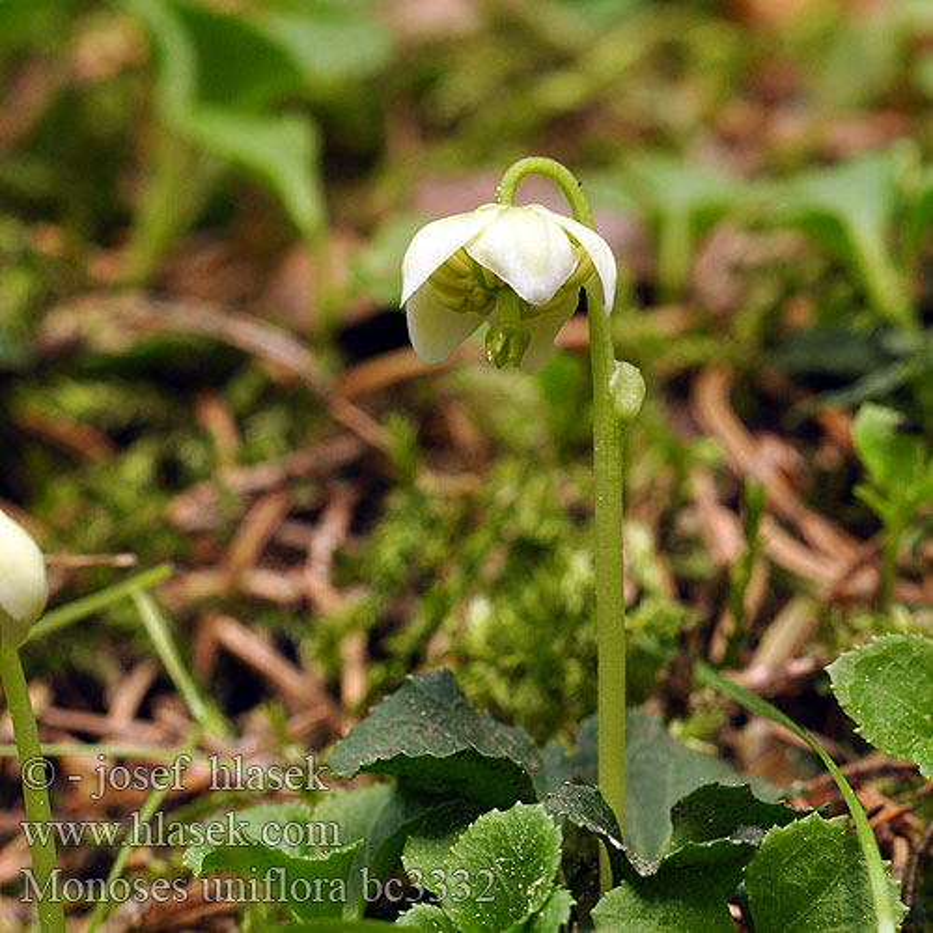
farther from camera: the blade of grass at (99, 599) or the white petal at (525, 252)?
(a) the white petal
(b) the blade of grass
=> b
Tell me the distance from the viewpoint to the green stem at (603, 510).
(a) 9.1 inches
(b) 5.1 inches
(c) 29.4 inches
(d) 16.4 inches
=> b
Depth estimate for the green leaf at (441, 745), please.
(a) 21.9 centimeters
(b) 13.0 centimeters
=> b
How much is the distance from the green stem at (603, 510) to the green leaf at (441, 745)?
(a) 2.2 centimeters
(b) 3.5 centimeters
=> a
